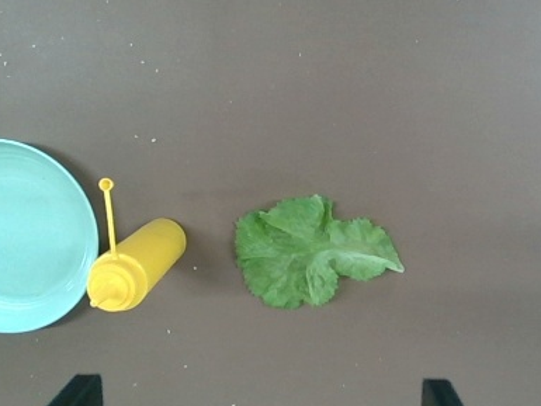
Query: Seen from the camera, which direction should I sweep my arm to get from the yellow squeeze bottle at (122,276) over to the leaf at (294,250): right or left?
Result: right
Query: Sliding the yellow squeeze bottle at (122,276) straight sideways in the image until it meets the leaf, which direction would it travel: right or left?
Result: right
